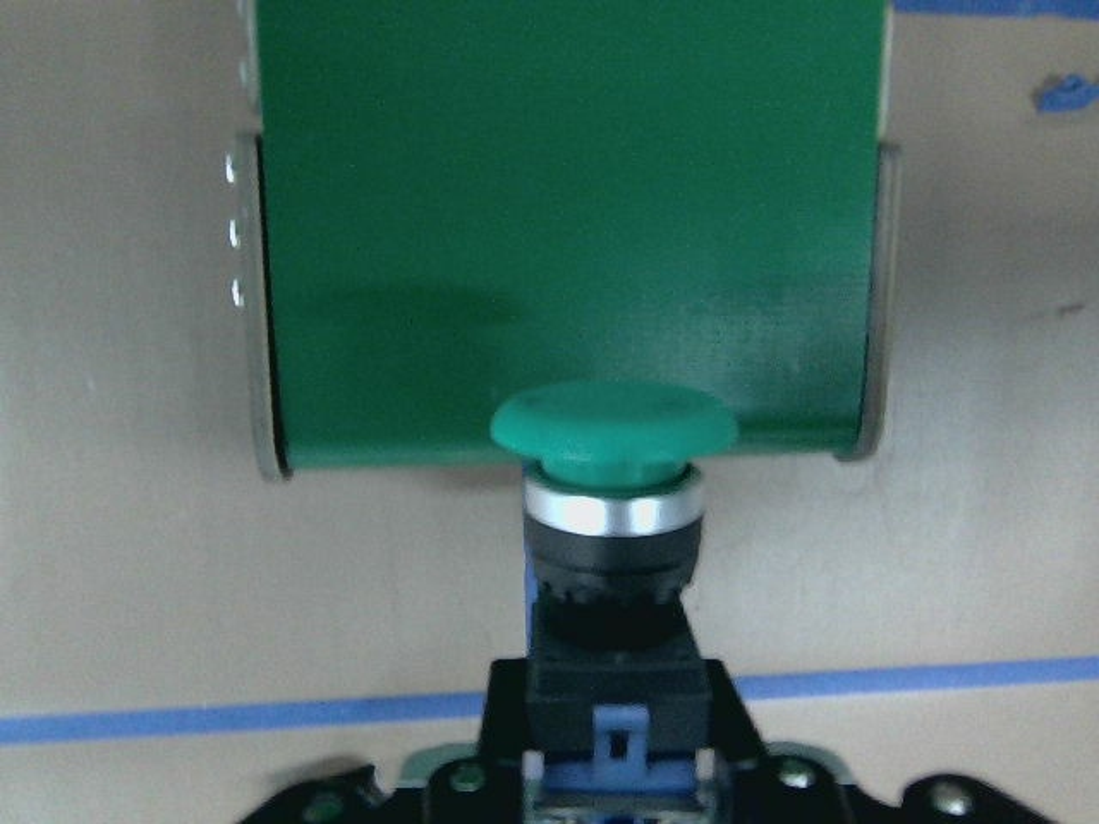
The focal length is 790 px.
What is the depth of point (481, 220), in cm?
18.9
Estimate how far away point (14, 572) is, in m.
0.261
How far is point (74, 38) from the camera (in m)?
0.238
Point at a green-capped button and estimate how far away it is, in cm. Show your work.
Position in the image: (608, 436)
Endpoints: (493, 436), (735, 436)
Apparent span = 735 − 493 = 242 px
True span ≈ 4.3 cm
Distance from the camera = focal length × true span ÷ apparent span = 790 × 4.3 ÷ 242 = 14.0 cm
